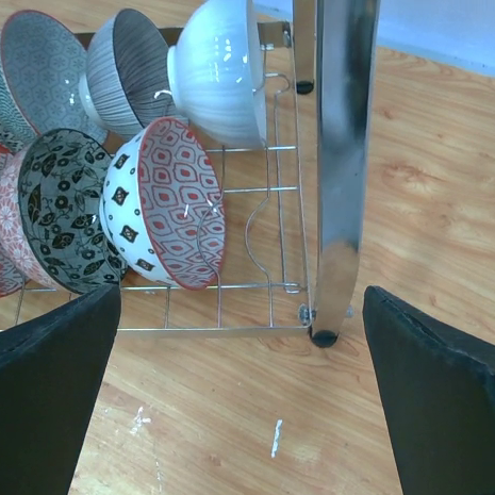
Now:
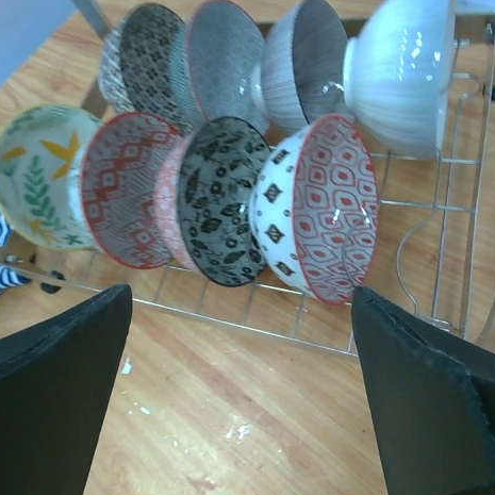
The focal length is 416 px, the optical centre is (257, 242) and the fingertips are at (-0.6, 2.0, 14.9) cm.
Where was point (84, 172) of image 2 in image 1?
out of view
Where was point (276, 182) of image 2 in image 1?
[121, 185]
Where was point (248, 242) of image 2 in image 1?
[105, 250]
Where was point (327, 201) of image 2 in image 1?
[175, 198]
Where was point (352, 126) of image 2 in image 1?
[185, 126]
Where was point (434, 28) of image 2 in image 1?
[239, 35]
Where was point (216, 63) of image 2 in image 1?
[38, 76]
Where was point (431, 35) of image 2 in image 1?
[237, 42]
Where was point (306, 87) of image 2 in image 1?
[136, 95]
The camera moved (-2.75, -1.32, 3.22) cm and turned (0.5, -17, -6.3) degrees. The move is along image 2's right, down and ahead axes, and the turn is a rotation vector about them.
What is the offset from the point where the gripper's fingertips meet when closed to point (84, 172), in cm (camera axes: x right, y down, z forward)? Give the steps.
Match in image 1: out of view, so can't triangulate
Depth: about 31.7 cm
Right of the camera = (x - centre x) * depth / focal length = (84 - 257) * 31.7 / 416 = -13.2 cm
Down from the camera = (y - centre y) * depth / focal length = (172 - 242) * 31.7 / 416 = -5.3 cm
Offset = (right, down, depth) - fingertips = (-13.2, -5.3, 31.7) - (-0.6, 2.0, 14.9) = (-12.6, -7.3, 16.8) cm
Would closing now pinch that exact spot? no
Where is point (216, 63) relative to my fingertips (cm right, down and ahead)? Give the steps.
Match in image 1: (38, 76)
Lens distortion: too large to triangulate
Depth: about 34.0 cm
Right of the camera = (x - centre x) * depth / focal length = (216 - 257) * 34.0 / 416 = -3.4 cm
Down from the camera = (y - centre y) * depth / focal length = (63 - 242) * 34.0 / 416 = -14.6 cm
Offset = (right, down, depth) - fingertips = (-3.4, -14.6, 34.0) - (-0.6, 2.0, 14.9) = (-2.8, -16.6, 19.1) cm
Would closing now pinch that exact spot? no
